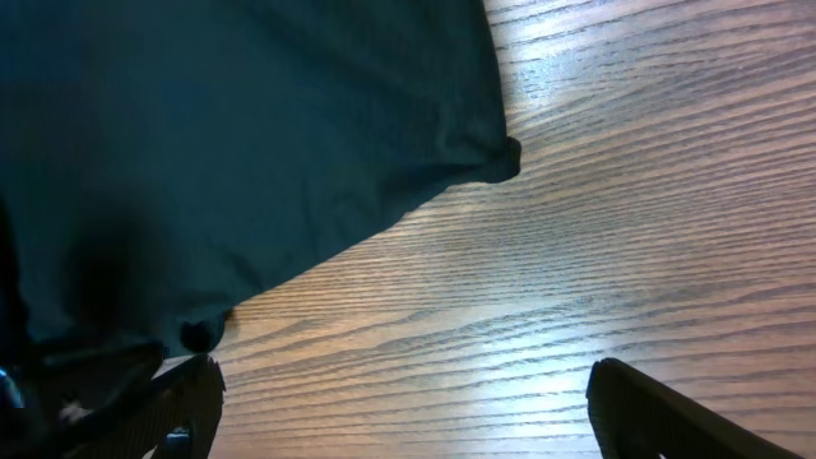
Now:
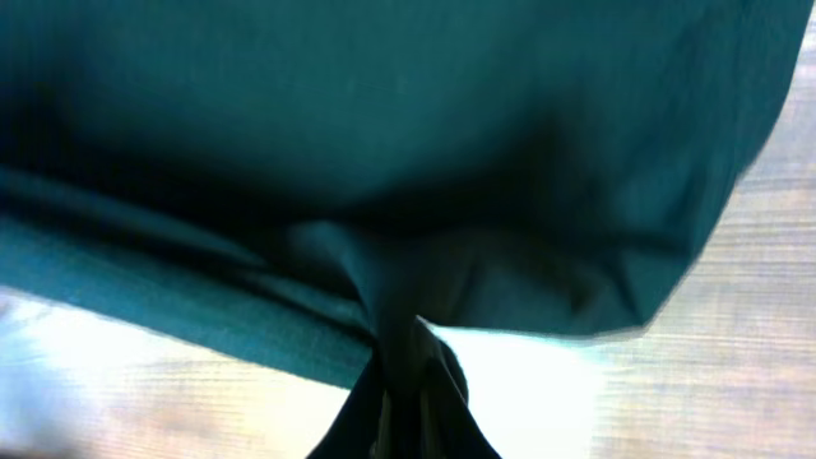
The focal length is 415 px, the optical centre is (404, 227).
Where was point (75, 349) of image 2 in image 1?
hidden
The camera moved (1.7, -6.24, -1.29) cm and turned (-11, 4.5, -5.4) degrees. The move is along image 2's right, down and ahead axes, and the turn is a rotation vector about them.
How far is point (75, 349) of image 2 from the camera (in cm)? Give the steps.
Match in image 1: hidden, so can't triangulate
Depth ≈ 33.0 cm
